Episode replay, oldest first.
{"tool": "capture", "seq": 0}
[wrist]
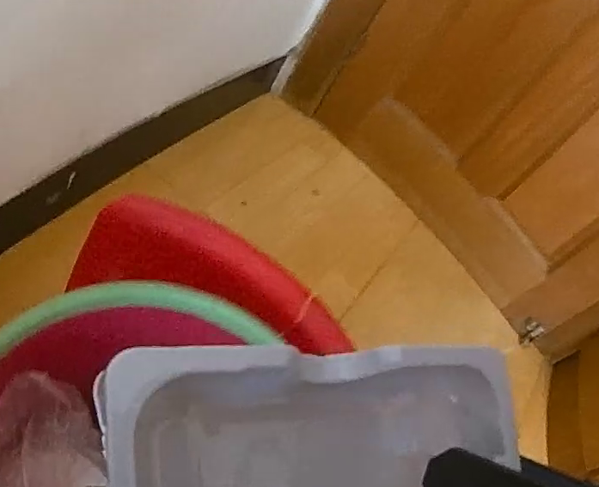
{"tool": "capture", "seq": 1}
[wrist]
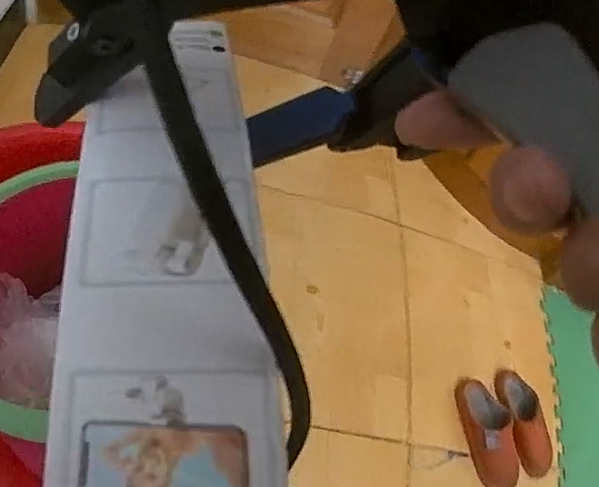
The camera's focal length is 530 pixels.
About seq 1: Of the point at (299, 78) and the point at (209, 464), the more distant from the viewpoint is the point at (299, 78).
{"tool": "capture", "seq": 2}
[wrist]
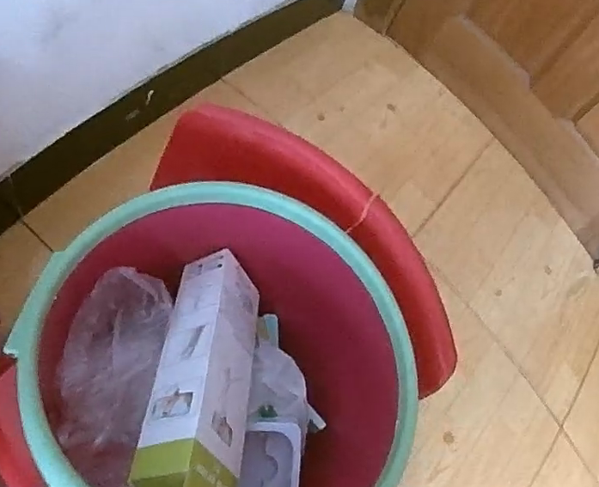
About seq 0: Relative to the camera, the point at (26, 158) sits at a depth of 0.683 m.
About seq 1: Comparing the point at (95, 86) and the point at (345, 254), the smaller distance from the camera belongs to the point at (95, 86).
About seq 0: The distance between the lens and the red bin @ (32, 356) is 0.262 m.
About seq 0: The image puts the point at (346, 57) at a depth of 1.252 m.
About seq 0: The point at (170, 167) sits 0.994 m from the camera.
